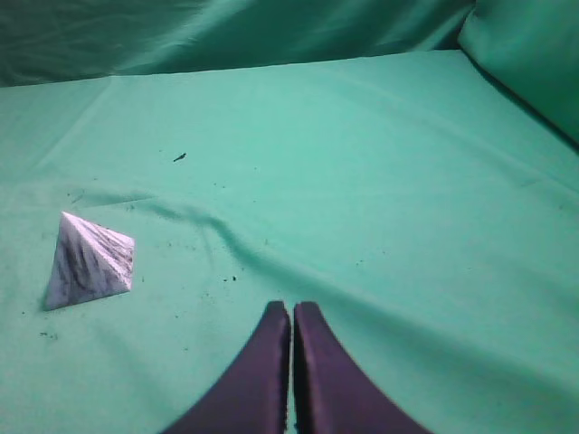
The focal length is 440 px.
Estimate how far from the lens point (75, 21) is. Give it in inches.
27in
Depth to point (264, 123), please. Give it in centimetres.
52cm
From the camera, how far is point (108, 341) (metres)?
0.29m
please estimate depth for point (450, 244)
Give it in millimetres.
328mm
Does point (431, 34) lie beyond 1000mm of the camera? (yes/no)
no
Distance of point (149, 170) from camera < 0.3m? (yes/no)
no
